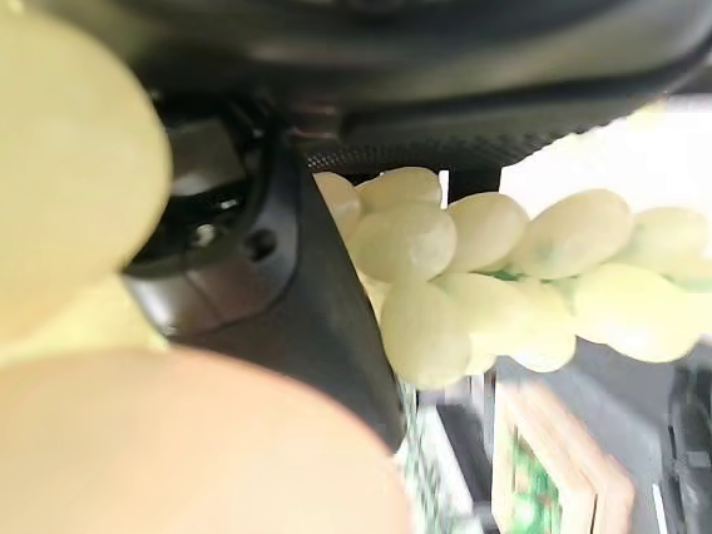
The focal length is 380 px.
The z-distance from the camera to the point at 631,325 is 0.10 meters.
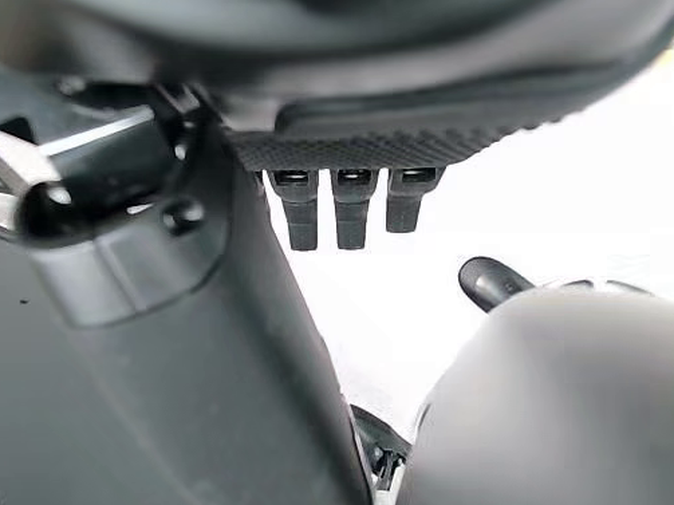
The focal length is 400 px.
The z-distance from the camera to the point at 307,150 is 0.08 meters.
